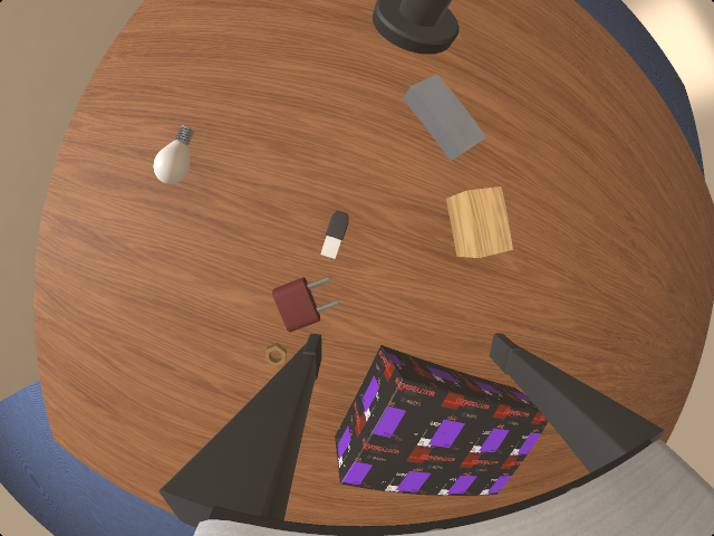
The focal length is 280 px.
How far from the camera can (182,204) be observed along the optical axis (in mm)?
196

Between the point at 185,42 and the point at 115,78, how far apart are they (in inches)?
3.69

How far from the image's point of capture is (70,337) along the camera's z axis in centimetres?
18.3

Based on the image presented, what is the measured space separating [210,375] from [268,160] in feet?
0.627

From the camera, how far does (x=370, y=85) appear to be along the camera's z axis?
209 millimetres

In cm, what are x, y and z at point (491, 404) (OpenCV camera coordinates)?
(10.1, 10.2, 17.3)

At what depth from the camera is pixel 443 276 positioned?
0.229 meters

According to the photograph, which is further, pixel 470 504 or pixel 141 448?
pixel 470 504

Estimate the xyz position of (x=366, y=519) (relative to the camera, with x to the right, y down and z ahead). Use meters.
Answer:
(0.012, 0.310, 0.242)

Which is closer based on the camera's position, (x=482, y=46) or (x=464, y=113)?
(x=464, y=113)

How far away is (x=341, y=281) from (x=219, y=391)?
0.492ft

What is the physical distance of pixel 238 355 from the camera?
0.692ft

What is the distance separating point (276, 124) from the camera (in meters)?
0.202

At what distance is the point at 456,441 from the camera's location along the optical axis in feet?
0.564

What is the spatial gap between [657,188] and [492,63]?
0.430 metres

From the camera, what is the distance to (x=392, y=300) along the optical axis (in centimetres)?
22.4

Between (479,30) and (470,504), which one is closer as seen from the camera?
(479,30)
